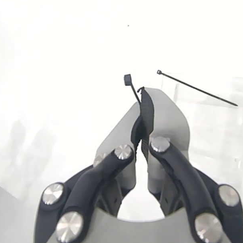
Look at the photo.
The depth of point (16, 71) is 468mm.
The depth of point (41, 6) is 429mm.
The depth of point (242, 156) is 187mm.
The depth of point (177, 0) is 234mm.
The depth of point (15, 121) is 452mm.
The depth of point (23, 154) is 422mm.
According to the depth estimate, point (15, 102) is 460mm from the camera.
